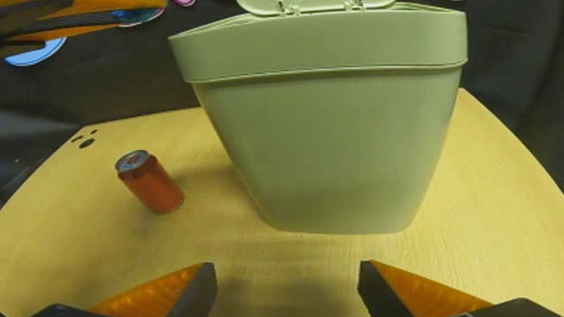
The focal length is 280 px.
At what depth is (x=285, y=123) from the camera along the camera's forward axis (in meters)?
0.200

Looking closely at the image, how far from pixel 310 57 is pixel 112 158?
0.571m

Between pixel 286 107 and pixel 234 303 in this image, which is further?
pixel 234 303

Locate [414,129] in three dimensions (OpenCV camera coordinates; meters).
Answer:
(0.098, -0.026, 0.185)

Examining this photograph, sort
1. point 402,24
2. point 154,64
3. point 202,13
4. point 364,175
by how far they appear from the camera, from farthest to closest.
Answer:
point 154,64 → point 202,13 → point 364,175 → point 402,24

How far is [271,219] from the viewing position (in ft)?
1.010

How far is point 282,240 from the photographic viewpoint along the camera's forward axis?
1.012 ft

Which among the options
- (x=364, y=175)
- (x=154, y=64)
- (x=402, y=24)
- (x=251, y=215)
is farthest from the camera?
(x=154, y=64)

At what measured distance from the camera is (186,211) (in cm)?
37.4

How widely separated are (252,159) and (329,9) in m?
0.241

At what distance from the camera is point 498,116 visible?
554 millimetres

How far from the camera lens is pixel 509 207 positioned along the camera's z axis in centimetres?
26.6

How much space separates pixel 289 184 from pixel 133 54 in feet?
1.797

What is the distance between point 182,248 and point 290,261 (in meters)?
0.144

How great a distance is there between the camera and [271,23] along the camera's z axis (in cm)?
14.4

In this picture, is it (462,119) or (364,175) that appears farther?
(462,119)

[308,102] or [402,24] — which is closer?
[402,24]

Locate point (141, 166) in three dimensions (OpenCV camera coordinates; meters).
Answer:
(-0.178, 0.009, 0.314)

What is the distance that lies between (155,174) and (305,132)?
23.3 cm

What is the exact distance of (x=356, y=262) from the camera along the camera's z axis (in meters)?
0.267

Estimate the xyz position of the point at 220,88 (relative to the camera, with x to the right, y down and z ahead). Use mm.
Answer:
(-43, -57, 184)

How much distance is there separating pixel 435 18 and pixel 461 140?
36.0 cm

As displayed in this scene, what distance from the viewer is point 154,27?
465 millimetres
